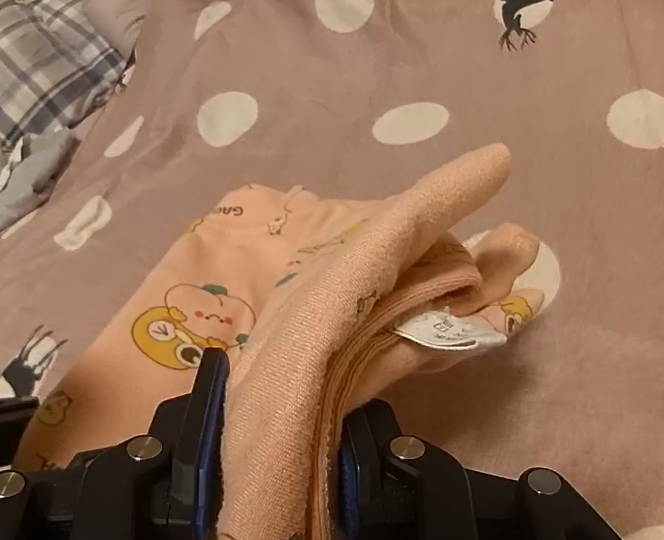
**Question:** For this image, determine the depth of the surface at (406, 476). Round it.
**Answer:** 8 cm

**Question:** what depth is the surface at (468, 500) at
Round it.
**Answer:** 7 cm

**Question:** Estimate the distance that separates the surface at (468, 500) and the surface at (102, 267). Round it.
**Answer:** 37 cm

**Question:** how far away is the surface at (419, 9) from the camera in this shot
Round it.
**Answer:** 42 cm

**Question:** Judging from the image, how far is the surface at (476, 60) from the surface at (419, 9)? Round it.
**Answer:** 9 cm

**Question:** Compute the depth of the surface at (476, 60) in camera coordinates. Round it.
**Answer:** 39 cm

